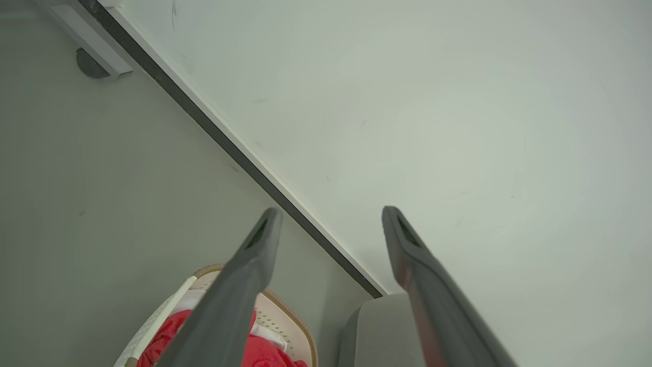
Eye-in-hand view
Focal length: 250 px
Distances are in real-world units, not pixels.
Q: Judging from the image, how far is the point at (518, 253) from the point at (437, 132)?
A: About 0.516 m
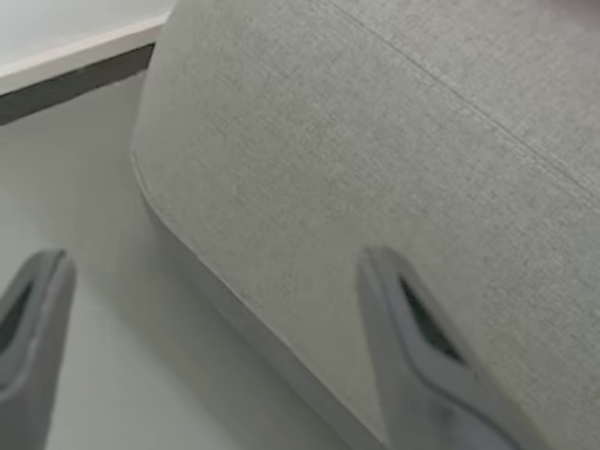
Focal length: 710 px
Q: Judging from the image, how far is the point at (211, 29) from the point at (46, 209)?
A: About 0.292 m
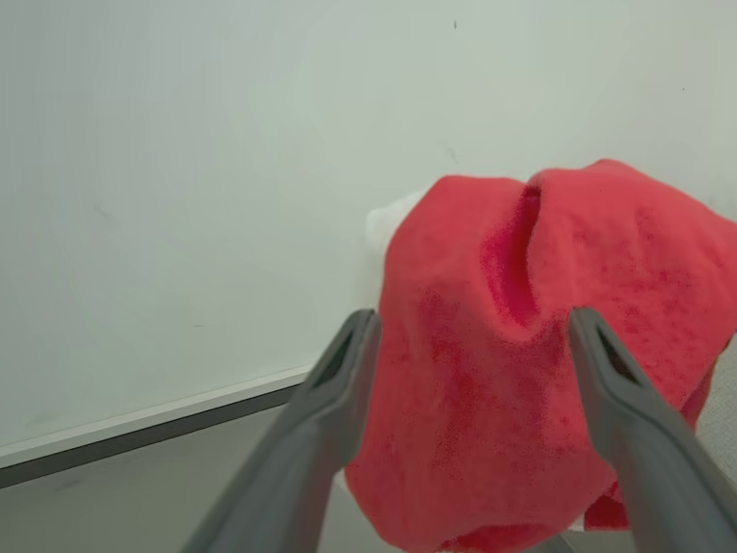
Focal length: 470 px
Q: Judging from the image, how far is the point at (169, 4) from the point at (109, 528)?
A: About 0.632 m
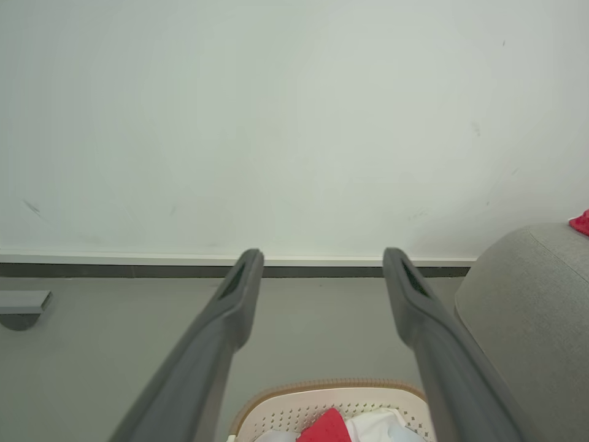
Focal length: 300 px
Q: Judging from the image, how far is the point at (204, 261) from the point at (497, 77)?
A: About 0.758 m
